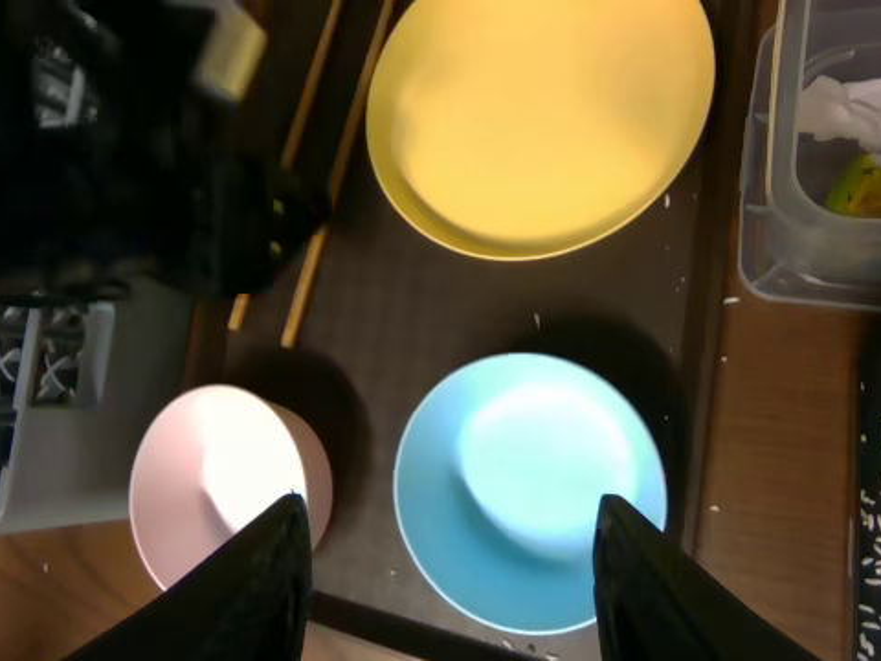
(1) Would translating the blue bowl at (525, 441) in the image's +x direction increase its horizontal distance from the gripper?
Solution: yes
(2) Should the gripper translate right or left in the image frame to increase separation from the round pale-yellow plate at (542, 94)?
Solution: left
(3) Considering only the vertical axis of the image, is the round pale-yellow plate at (542, 94) down or up from the blue bowl at (525, 441)?
Solution: up
